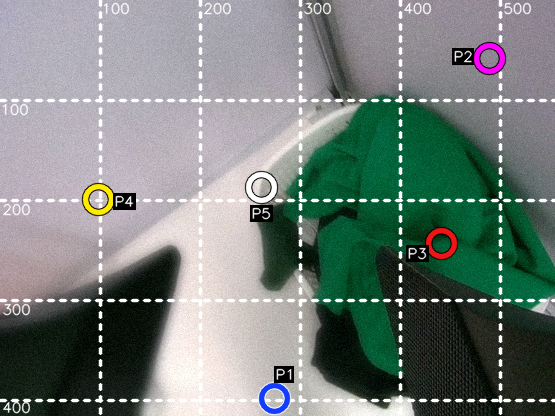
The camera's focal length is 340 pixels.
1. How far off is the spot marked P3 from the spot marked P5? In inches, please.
10.3
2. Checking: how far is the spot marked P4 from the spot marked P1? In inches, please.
16.6
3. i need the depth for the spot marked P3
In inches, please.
12.4
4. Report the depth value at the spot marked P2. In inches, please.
10.2
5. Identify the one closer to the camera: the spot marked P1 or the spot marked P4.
spot marked P1
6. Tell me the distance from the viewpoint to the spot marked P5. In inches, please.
19.4
